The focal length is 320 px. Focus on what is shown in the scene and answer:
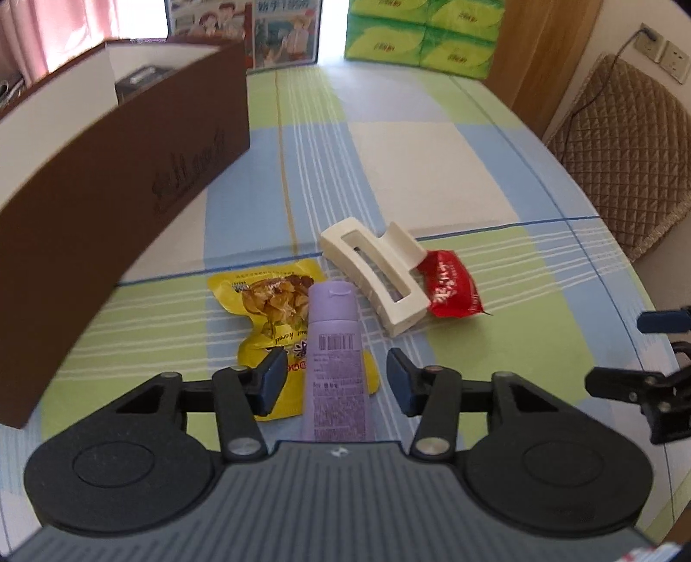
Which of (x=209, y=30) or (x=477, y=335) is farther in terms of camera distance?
(x=209, y=30)

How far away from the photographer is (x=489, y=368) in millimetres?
203

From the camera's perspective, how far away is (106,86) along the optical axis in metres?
0.285

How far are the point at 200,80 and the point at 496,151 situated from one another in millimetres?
340

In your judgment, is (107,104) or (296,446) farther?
(107,104)

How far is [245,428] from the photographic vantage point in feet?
0.219

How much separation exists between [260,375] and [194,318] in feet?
0.402

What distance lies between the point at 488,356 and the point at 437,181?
17.7 cm

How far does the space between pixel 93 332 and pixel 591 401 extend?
0.394m

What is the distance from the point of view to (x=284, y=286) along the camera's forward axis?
0.206 meters

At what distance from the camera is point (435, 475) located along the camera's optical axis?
0.051 metres

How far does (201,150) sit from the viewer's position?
0.774 feet

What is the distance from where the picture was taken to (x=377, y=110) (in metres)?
0.365

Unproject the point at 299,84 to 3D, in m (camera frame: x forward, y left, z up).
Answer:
(0.388, 0.056, 0.263)

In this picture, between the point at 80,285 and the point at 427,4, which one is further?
the point at 427,4

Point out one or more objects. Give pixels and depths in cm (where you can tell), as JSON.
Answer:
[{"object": "brown open box", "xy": [129, 172], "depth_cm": 17.5}, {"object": "quilted chair", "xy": [626, 146]}, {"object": "red snack packet", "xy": [451, 285], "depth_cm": 20.4}, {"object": "purple tube", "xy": [334, 359], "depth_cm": 15.4}, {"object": "yellow snack packet", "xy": [268, 302], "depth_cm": 19.3}]

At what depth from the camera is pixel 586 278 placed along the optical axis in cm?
25.9

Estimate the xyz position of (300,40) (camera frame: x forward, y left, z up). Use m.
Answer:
(0.390, 0.059, 0.352)
